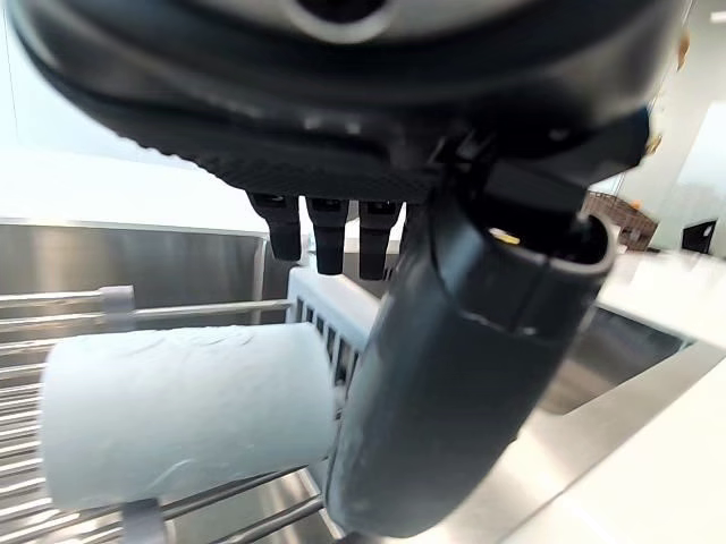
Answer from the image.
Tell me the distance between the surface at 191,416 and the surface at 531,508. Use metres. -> Approximately 0.127 m
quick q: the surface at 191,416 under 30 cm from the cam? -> Yes
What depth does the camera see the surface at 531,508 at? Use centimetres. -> Approximately 13.1 cm
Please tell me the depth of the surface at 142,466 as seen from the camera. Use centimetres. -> Approximately 10.1 cm
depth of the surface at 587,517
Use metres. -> Approximately 0.130 m
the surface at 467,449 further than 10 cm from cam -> No
